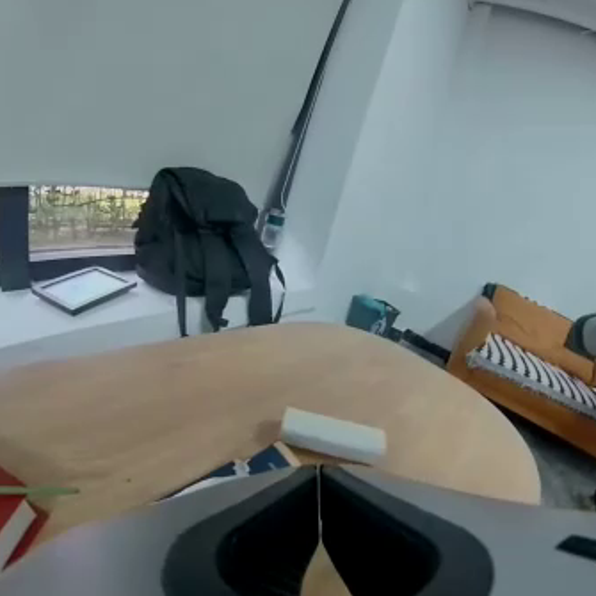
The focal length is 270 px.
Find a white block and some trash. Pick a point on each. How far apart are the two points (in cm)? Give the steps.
White block: at (333, 436), depth ≈ 23.0 cm
Trash: at (262, 461), depth ≈ 19.1 cm
Difference in the image plane ≈ 5.7 cm
Depth difference = 23.0 − 19.1 = 3.9 cm
Distance = √(difference in the image plane² + depth difference²) = √(5.7² + 3.9²) = 6.9 cm
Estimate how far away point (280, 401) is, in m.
0.308
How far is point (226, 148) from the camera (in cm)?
71.9
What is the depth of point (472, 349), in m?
1.128
